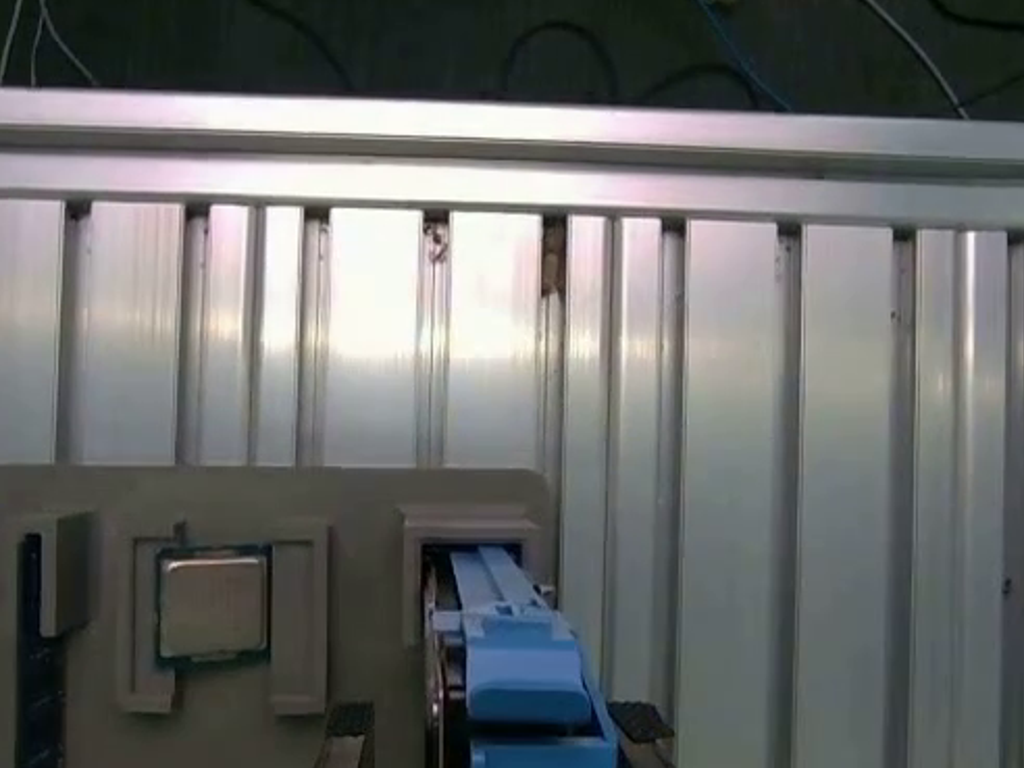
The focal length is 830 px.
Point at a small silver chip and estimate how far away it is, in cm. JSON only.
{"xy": [213, 596], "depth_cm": 25.5}
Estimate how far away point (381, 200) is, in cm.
27.8
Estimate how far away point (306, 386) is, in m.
0.278
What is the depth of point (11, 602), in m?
0.261
